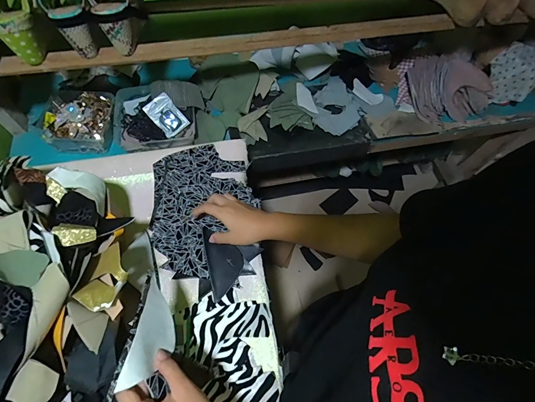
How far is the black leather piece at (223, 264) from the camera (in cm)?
55.9
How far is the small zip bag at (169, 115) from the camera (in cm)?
78.1
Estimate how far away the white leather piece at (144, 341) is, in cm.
37.8
